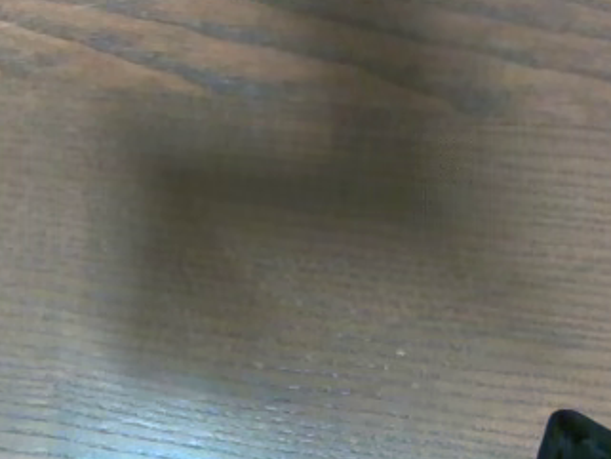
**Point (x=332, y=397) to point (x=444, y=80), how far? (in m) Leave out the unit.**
0.115

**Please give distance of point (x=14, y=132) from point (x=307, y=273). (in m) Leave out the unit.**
0.114

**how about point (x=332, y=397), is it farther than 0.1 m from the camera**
Yes.

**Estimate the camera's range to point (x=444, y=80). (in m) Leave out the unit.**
0.222

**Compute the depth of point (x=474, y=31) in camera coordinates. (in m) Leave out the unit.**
0.226

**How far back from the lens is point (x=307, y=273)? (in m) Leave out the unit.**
0.208

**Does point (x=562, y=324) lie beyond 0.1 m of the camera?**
Yes.

